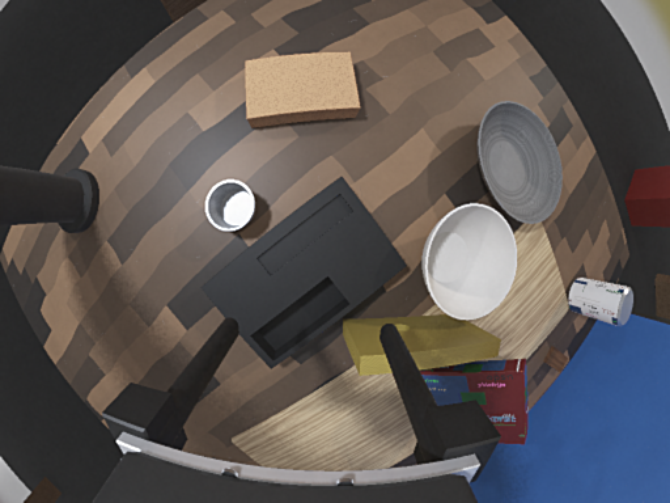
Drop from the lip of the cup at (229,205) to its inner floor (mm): 34
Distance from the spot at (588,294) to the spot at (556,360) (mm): 143
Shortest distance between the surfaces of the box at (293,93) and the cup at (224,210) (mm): 71
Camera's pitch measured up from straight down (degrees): 8
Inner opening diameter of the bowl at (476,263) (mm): 122
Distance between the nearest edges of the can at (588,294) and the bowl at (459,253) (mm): 228
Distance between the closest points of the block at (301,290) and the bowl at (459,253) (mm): 16
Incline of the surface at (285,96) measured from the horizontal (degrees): 0
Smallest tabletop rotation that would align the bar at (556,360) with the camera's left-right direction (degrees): 31
